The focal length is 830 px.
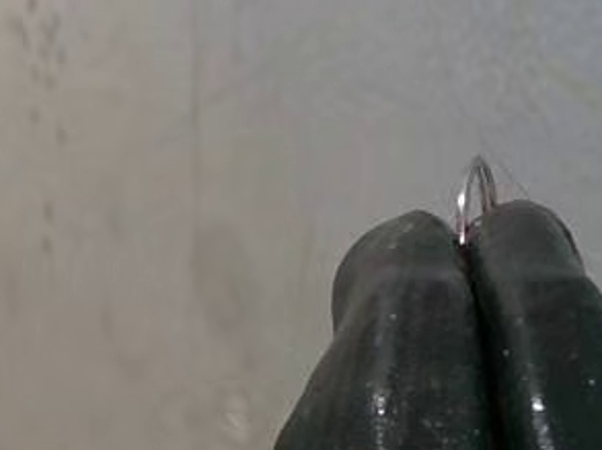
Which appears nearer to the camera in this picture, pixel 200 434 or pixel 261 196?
pixel 261 196

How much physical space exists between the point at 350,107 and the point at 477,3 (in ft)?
0.213

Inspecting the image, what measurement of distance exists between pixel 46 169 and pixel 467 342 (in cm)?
45.8

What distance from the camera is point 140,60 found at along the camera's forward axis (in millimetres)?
384

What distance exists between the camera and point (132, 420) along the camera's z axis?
1.539ft

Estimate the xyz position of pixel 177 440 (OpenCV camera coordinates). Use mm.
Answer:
(-60, 107, 427)

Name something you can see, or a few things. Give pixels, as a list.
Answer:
- metal key ring [477, 196]

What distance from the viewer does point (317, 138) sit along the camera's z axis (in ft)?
0.978

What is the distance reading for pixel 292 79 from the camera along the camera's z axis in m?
0.302

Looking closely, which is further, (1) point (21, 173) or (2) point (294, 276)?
(1) point (21, 173)

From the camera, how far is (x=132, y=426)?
0.470 m

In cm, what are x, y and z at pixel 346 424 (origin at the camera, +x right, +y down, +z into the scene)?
(0.3, 1.5, 6.2)

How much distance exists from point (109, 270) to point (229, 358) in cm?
11.2

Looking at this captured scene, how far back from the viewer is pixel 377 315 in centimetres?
7.0

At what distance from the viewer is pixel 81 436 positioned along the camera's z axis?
532mm

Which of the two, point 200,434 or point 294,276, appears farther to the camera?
point 200,434

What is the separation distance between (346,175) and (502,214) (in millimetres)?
195

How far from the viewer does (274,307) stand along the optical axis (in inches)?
13.27
